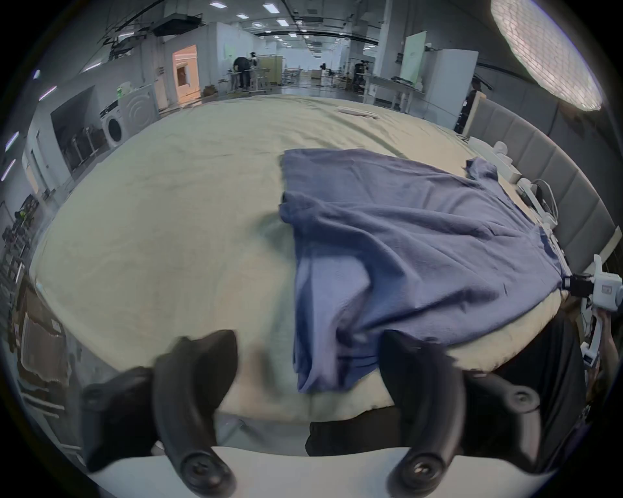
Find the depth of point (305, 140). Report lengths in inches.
~11.9 inches
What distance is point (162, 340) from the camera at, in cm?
~10.0 centimetres
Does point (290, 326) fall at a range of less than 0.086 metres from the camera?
No
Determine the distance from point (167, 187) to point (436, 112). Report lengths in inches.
~148.9 inches
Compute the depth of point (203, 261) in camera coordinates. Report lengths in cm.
~14.5 centimetres
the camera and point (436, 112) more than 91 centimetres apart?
Yes
